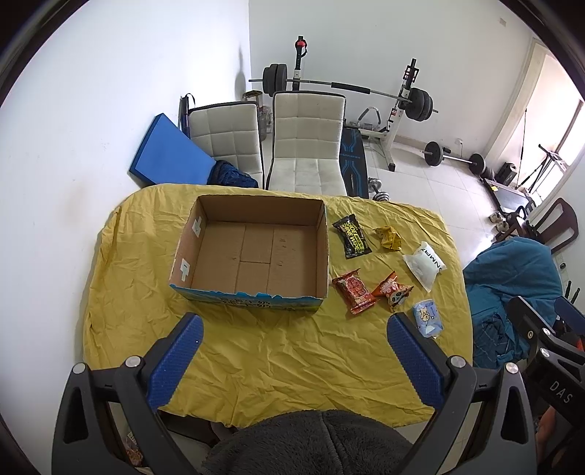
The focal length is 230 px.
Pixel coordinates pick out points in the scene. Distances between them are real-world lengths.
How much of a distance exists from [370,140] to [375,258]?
210.5 centimetres

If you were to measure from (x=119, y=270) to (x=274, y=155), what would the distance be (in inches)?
41.19

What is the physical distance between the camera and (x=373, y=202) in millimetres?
699

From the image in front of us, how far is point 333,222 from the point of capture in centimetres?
64.7

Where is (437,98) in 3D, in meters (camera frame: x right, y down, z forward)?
(1.508, -1.560, 1.589)

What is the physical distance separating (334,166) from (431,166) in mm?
1557

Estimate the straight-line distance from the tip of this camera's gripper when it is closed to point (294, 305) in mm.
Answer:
348

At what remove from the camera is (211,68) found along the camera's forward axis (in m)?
1.005

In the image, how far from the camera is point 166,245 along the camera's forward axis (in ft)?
1.911

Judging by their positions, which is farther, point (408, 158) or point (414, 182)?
point (408, 158)

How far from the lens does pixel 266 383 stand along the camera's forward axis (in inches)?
16.72

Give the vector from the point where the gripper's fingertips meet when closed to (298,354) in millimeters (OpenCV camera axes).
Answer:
(11, 204, 333)

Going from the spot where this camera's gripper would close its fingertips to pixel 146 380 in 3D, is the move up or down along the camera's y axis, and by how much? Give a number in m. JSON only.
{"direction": "down", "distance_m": 0.019}

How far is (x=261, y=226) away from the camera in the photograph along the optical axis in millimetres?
624

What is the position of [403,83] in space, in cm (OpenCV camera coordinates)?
(97.4, -146.4, 141.8)

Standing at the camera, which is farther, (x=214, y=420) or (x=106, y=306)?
(x=106, y=306)

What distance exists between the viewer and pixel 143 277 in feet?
1.708

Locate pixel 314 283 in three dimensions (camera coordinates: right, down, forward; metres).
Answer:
(0.053, 0.088, 0.548)

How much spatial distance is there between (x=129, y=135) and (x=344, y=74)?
190.7cm

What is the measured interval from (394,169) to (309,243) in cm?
178.4

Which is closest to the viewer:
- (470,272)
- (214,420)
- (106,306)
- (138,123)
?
(214,420)

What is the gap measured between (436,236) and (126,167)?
1.119m

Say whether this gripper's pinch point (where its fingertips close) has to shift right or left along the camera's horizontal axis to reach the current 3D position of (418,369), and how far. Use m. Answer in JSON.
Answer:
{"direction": "right", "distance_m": 0.058}

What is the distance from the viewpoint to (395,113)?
1.710 metres

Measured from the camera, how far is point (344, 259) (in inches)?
23.42

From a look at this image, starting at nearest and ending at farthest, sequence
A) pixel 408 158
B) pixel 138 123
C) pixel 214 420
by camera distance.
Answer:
pixel 214 420, pixel 138 123, pixel 408 158

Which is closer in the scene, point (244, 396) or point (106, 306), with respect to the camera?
point (244, 396)
